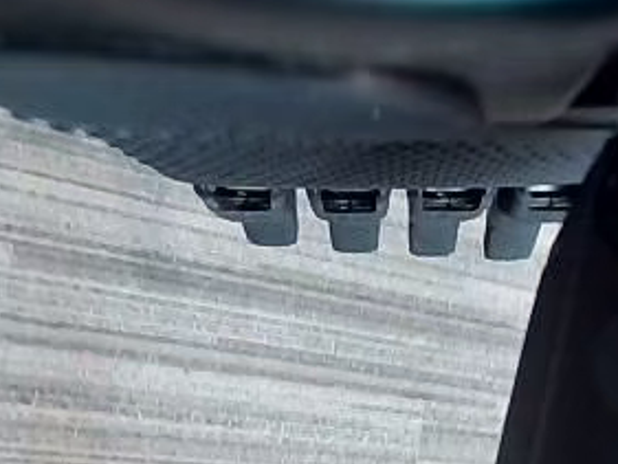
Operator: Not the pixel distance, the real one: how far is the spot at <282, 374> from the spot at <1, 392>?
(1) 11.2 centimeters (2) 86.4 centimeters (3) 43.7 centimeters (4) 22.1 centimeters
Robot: (4)
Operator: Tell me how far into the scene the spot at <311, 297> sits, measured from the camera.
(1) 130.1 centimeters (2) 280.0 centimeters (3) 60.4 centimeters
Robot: (3)
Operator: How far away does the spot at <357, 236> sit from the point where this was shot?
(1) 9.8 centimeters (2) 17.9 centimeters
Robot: (2)
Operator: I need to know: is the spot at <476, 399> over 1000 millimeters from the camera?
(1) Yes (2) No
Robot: (2)
